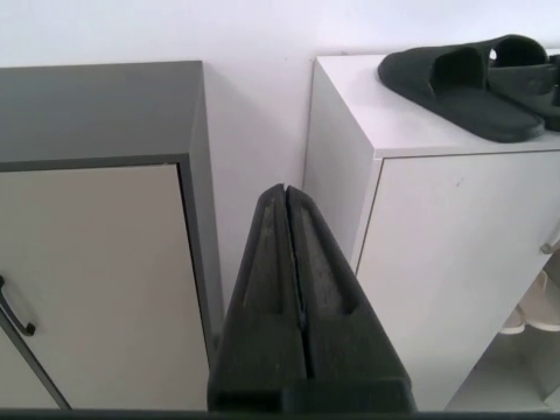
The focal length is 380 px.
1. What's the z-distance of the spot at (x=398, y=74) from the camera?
It's about 49.1cm away.
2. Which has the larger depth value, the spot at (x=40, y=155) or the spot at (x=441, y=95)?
The spot at (x=441, y=95), by depth.
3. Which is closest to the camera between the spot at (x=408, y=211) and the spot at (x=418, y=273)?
Closer: the spot at (x=408, y=211)
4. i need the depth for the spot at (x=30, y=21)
It's 51.5cm away.
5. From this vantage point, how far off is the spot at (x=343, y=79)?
The spot at (x=343, y=79) sits about 52.9cm away.
